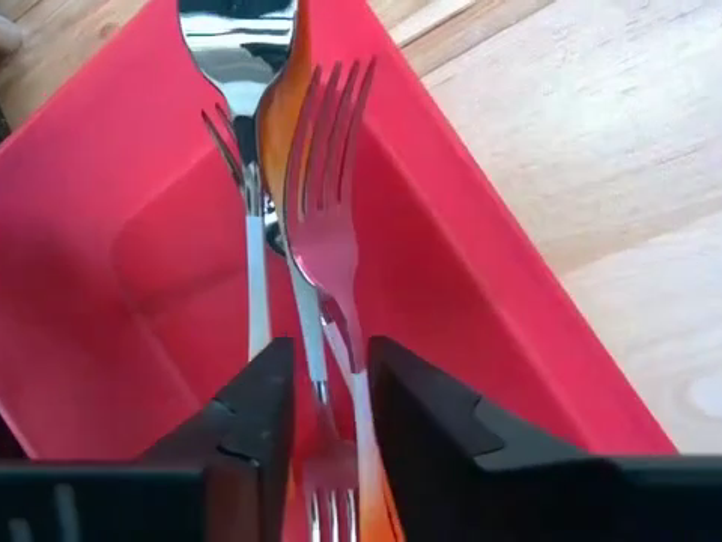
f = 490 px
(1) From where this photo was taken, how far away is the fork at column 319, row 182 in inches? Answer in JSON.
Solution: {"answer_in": 4.2}
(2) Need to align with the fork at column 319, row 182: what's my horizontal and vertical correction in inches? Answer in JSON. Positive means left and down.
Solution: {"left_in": 0.1, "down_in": -1.5}
